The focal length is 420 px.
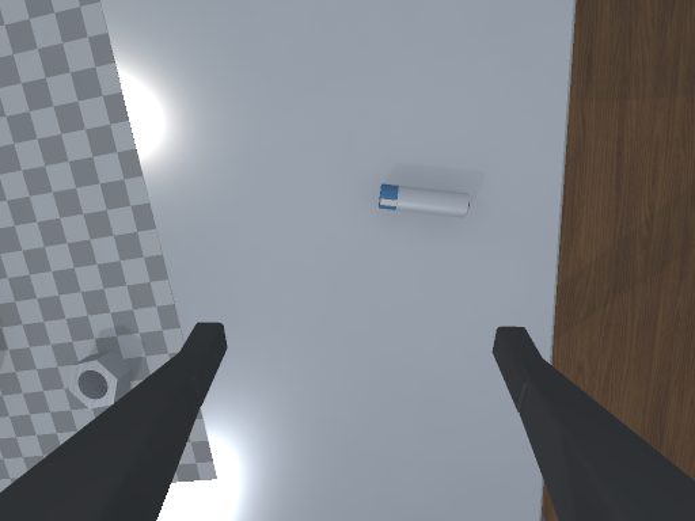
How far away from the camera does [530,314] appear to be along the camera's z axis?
0.839ft

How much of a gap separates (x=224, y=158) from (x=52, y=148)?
11.3 centimetres

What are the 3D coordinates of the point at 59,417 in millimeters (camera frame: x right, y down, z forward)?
(-210, 114, 304)

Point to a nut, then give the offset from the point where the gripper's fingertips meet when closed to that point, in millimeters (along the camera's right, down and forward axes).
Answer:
(92, 386), offset (-179, 62, 153)

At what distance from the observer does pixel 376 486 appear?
0.950ft

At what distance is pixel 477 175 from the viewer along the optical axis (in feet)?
0.797

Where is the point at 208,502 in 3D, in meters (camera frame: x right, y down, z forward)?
(-0.102, 0.178, 0.306)

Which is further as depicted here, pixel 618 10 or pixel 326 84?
pixel 618 10

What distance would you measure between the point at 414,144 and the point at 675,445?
1.273 m

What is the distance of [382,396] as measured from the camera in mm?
276

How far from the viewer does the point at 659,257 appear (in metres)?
0.985

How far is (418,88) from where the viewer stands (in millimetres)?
237

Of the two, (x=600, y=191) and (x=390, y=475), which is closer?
(x=390, y=475)

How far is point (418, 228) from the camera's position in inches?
9.93

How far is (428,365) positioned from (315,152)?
151 millimetres

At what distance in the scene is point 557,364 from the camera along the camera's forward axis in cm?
105.9

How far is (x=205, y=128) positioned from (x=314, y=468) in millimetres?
238
